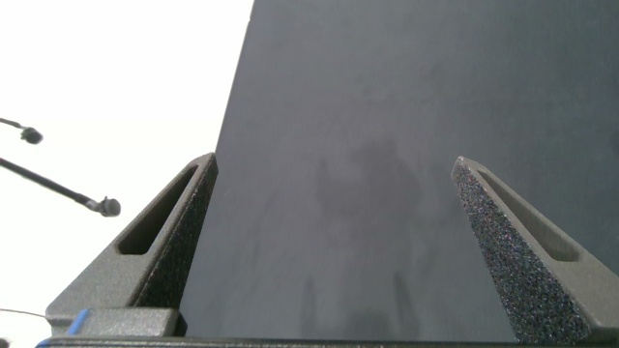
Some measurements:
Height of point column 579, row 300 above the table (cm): 31.1
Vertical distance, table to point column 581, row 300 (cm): 31.1
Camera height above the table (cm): 39.2
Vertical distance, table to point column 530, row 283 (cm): 29.9
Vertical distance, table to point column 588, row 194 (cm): 0.0
